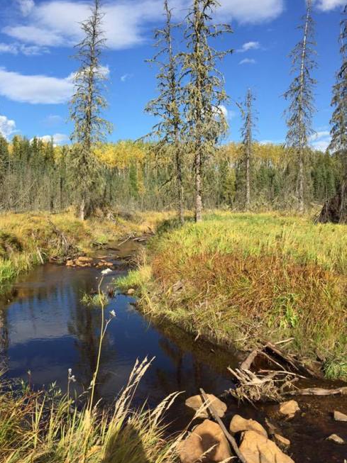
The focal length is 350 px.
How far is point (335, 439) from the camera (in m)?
4.25
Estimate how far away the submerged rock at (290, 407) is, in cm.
491.4
